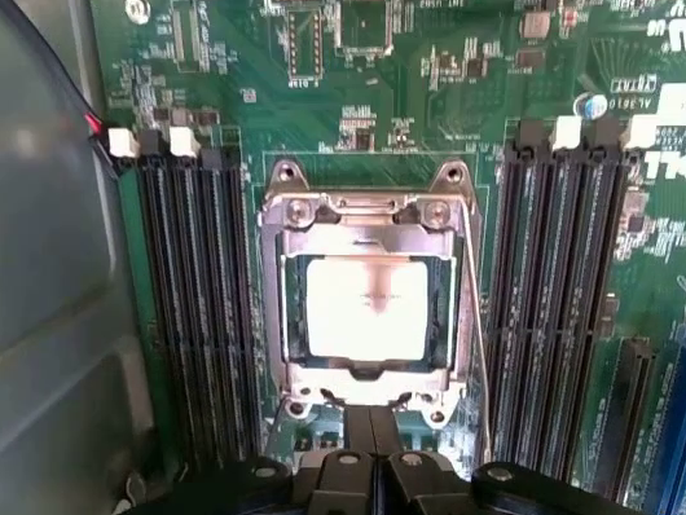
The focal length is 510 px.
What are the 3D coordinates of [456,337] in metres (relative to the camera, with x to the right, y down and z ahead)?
(0.041, 0.029, 0.187)

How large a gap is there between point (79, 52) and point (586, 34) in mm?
159

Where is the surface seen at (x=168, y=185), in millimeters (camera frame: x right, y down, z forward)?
(-61, -25, 178)

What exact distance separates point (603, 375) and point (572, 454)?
35 millimetres

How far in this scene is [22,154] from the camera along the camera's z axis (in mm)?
141

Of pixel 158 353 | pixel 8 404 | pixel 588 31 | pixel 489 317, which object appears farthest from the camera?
pixel 158 353

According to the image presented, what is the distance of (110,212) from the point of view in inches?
7.23

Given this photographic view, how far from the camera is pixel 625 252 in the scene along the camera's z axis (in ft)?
0.573

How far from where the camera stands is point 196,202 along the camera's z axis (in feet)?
0.594

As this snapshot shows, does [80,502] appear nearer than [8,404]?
No

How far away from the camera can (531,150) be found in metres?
0.154

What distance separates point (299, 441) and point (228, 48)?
154 millimetres

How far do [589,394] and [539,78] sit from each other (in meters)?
0.116

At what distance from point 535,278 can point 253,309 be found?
0.339 ft

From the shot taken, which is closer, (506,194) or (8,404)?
(8,404)

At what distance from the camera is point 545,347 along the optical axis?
0.604 feet

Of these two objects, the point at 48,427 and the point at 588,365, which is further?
the point at 588,365

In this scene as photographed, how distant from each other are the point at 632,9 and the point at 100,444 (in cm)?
22.7

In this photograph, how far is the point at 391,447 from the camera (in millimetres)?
122

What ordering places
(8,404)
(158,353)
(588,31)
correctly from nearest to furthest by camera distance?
(8,404), (588,31), (158,353)

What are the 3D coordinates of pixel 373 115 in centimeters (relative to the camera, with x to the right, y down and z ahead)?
(1.0, -4.6, 16.9)

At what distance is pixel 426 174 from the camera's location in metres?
0.173

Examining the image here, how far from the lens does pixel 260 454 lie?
216 mm
